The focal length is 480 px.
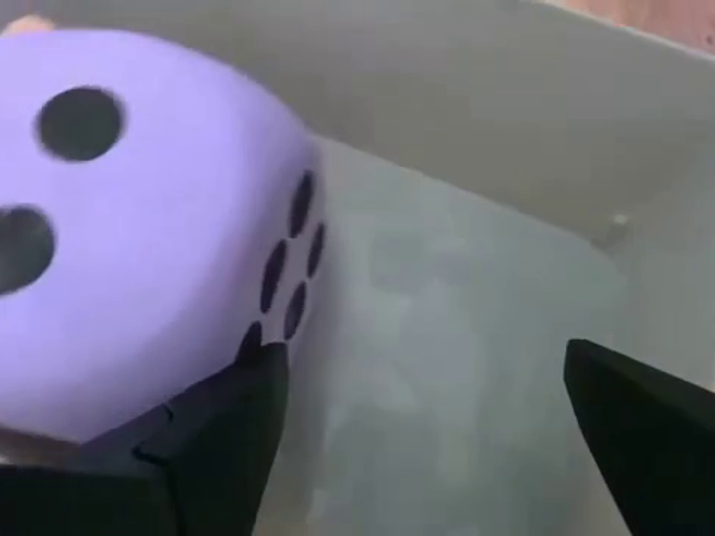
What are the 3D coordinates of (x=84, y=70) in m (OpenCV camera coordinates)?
(-0.050, -0.036, 0.090)

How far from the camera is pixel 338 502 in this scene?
0.14 meters

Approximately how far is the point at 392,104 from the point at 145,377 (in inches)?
4.57

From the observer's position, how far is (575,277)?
0.16 meters

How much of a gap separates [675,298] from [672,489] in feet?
0.31

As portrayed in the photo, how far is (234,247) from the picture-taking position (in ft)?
0.27

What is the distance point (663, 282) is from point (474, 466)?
8.4 centimetres

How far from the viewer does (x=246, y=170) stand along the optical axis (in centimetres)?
8.5

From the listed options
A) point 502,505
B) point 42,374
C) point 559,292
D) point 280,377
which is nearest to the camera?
point 42,374

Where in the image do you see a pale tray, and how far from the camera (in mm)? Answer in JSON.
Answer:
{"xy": [539, 134], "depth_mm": 145}

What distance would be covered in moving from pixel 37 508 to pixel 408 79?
139 mm

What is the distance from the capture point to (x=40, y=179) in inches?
3.30

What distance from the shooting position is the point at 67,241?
0.08 metres

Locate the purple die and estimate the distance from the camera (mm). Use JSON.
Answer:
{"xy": [94, 224], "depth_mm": 81}

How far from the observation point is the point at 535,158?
0.501 feet

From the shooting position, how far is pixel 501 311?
157mm

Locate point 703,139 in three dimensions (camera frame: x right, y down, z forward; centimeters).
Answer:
(9.4, -3.5, 12.5)

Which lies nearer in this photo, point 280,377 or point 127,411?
point 127,411
